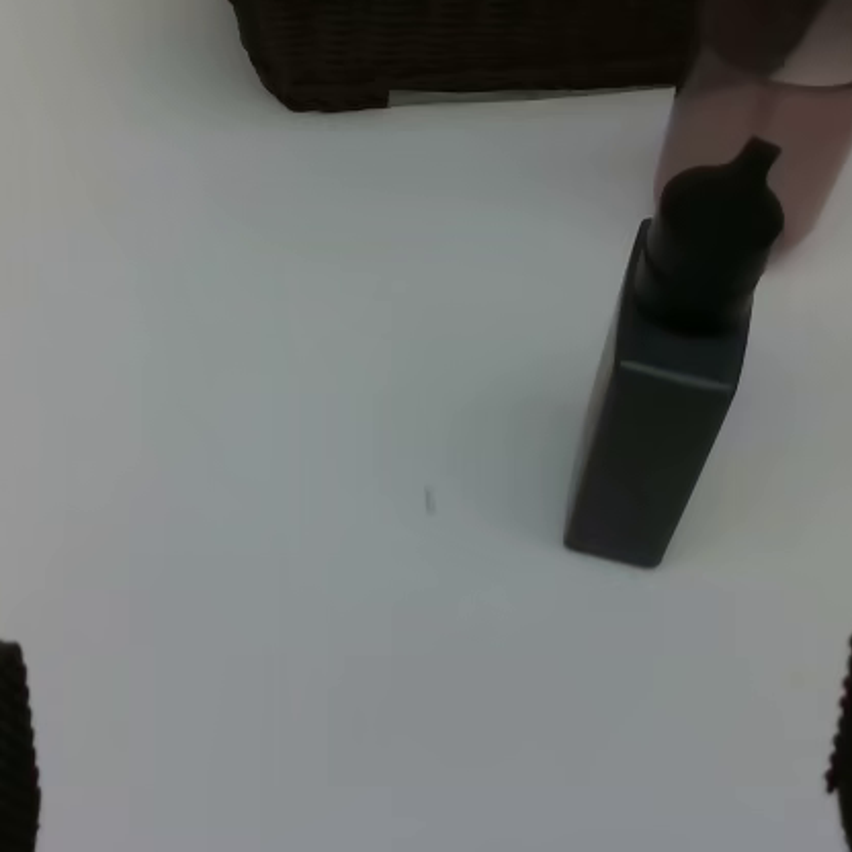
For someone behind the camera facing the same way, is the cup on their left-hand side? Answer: no
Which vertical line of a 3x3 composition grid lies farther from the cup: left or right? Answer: left
